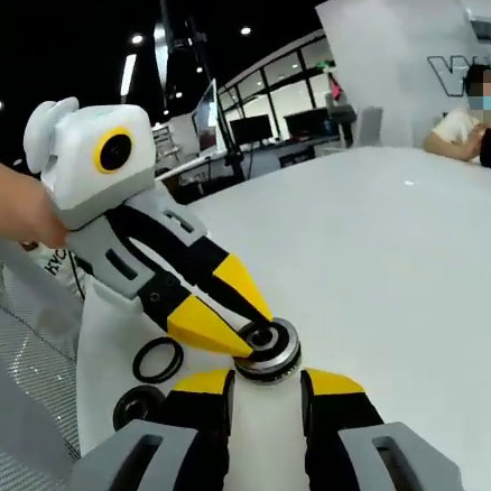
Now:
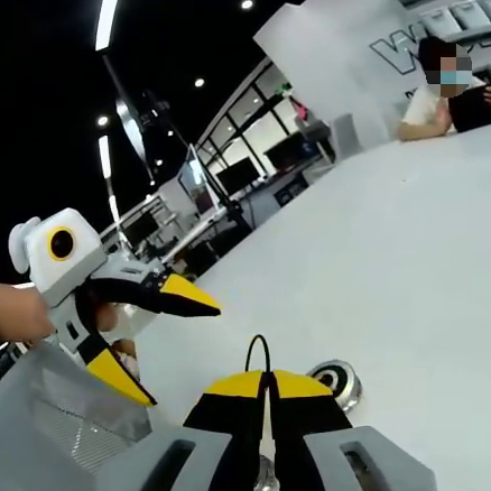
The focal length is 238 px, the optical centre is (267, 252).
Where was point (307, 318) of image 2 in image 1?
[270, 276]
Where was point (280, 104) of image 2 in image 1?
[317, 77]
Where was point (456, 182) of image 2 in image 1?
[466, 203]
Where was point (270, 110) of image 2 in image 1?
[305, 79]
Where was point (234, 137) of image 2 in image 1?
[261, 93]
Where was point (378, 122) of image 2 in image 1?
[405, 126]
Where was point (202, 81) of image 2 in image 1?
[249, 30]
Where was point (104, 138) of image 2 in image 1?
[133, 56]
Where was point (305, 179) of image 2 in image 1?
[315, 153]
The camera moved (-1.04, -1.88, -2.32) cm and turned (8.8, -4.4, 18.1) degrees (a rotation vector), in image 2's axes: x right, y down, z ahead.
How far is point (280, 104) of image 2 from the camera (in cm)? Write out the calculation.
In image 1: (317, 77)
Lens distortion: too large to triangulate
Depth by eye ≈ 304.3 cm
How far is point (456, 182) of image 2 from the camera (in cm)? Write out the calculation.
In image 1: (466, 203)
Lens distortion: too large to triangulate
Depth by eye ≈ 29.0 cm
